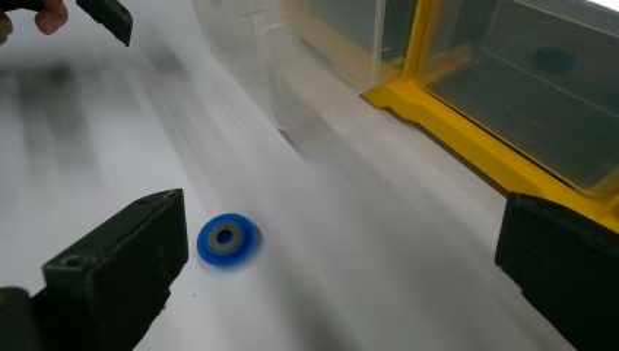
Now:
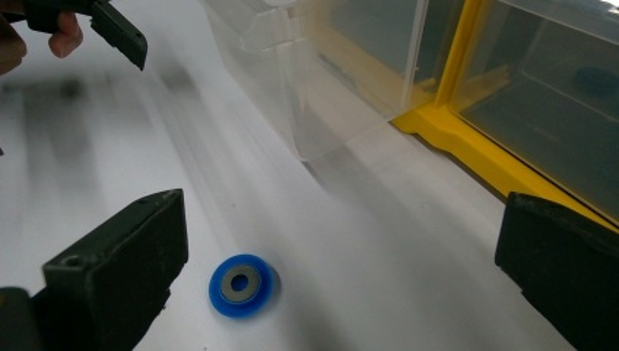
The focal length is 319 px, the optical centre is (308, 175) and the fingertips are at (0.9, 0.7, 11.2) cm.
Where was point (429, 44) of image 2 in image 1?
[397, 27]
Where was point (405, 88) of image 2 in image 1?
[373, 63]
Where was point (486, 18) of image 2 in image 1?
[442, 1]
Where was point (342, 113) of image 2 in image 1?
[315, 84]
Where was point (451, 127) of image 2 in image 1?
[418, 99]
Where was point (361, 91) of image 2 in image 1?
[336, 69]
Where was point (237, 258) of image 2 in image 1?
[223, 217]
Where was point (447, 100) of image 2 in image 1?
[414, 74]
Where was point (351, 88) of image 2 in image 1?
[327, 68]
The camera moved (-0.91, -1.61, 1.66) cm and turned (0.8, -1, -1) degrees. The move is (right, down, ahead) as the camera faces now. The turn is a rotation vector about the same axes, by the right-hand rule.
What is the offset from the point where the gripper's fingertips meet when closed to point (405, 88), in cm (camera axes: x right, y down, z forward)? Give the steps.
Same point in image 1: (373, 63)
Lens distortion: small
Without the rotation = (373, 63) rotated by (-0.8, 1, 1) degrees = (380, 69)
Shift in x = 380 - 405 = -25 px
Pixels from centre = 380 - 308 = 72 px
Depth = (focal length * move right - pixels from centre * move ahead) / shift = (319 * (-0.91) - 72 * 1.66) / (-25) = (-290.29 - 119.52) / (-25) = -409.81 / (-25) = 16.4 cm
Right of the camera = (x - centre x) * depth / focal length = (405 - 308) * 16.4 / 319 = 5.0 cm
Down from the camera = (y - centre y) * depth / focal length = (88 - 175) * 16.4 / 319 = -4.5 cm
From the fingertips = (right, down, depth) - fingertips = (5.0, -4.5, 16.4) - (0.9, 0.7, 11.2) = (4.1, -5.2, 5.2) cm
Between the fingers? no
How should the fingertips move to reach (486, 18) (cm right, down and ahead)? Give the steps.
Same point in image 1: (442, 1)
Lens distortion: small
Without the rotation = (442, 1) rotated by (-0.8, 1, 1) degrees = (451, 8)
Shift in x = 451 - 486 = -35 px
Pixels from centre = 451 - 308 = 143 px
Depth = (focal length * move right - pixels from centre * move ahead) / shift = (319 * (-0.91) - 143 * 1.66) / (-35) = (-290.29 - 237.38) / (-35) = -527.67 / (-35) = 15.1 cm
Right of the camera = (x - centre x) * depth / focal length = (486 - 308) * 15.1 / 319 = 8.4 cm
Down from the camera = (y - centre y) * depth / focal length = (18 - 175) * 15.1 / 319 = -7.4 cm
From the fingertips = (right, down, depth) - fingertips = (8.4, -7.4, 15.1) - (0.9, 0.7, 11.2) = (7.5, -8.1, 3.9) cm
Between the fingers? no
